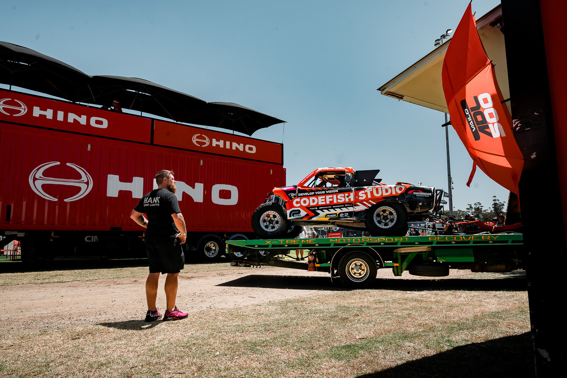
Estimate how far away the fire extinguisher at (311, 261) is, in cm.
701.2
